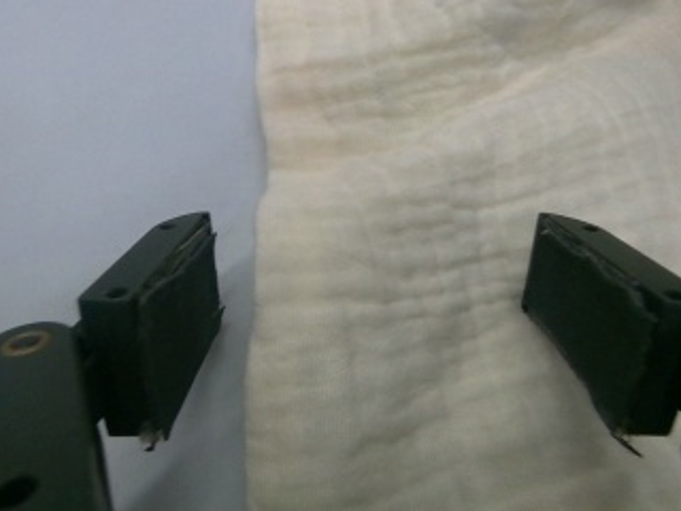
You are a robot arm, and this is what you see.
Q: How much distance separates the camera from the cream cloth seen at 486,265?
a) 10.1 cm b) 6.3 cm
A: a
Q: How far apart are the cream cloth seen at 486,265 and point 135,386 in real space, point to point?
a) 7.2 cm b) 11.6 cm
A: a
Q: Would you say point 333,194 sits under 6 cm away from the camera?
a) Yes b) No
A: b
Q: Is point 586,113 further back in the scene than point 135,386?
a) Yes b) No
A: a
Q: For this photo, is point 241,486 or point 118,388 closer to the camera?
a) point 118,388 b) point 241,486
A: a
Q: How far away from the viewer does point 437,343 sit?
a) 10.3 cm b) 7.1 cm
A: a
Q: Estimate the camera's range to point 328,420.
a) 20.3 cm b) 14.0 cm c) 9.6 cm d) 29.4 cm
A: c
